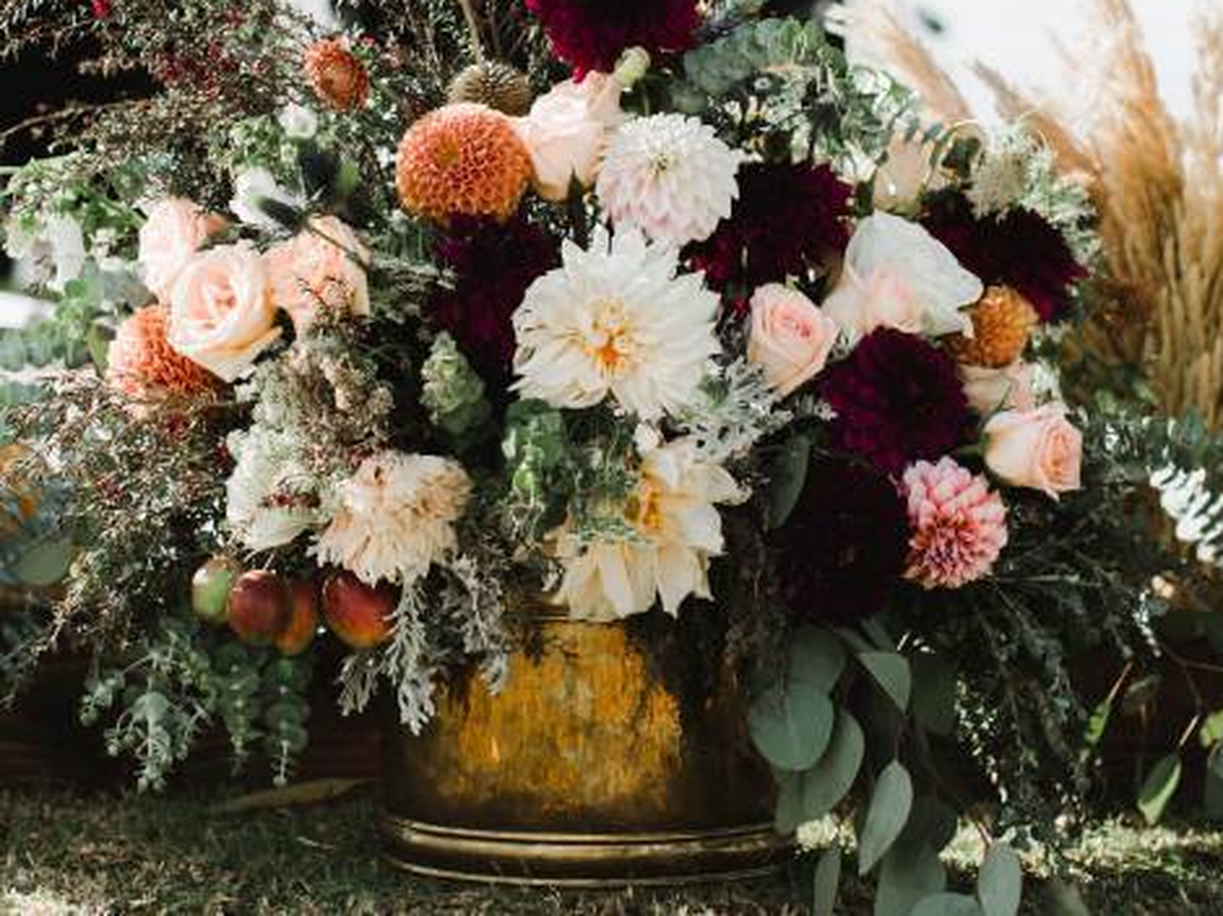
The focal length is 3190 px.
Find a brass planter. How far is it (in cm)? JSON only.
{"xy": [584, 771], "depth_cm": 212.3}
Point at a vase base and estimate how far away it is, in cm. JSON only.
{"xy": [584, 852], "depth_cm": 212.1}
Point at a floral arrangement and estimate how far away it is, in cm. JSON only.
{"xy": [545, 347], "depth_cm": 201.0}
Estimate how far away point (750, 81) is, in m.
2.165
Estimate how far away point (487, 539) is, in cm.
204.6
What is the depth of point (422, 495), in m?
2.032
